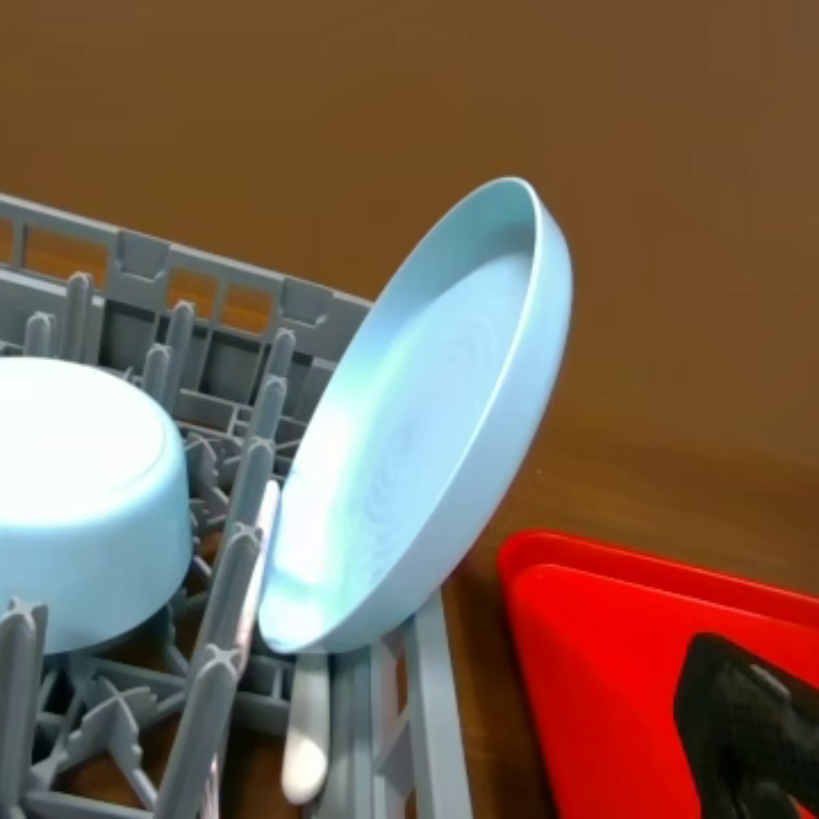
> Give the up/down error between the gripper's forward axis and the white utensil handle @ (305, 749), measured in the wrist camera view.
13.7 cm down in the wrist view.
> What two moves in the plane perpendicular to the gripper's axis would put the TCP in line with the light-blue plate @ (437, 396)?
The gripper should go 4.2 cm right and 4.2 cm down.
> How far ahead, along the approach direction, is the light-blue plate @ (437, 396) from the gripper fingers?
Close to 17.6 cm.
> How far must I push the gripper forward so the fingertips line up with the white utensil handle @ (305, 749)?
10.1 cm forward.
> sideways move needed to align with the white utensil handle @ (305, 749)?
0.6 cm left, more or less.
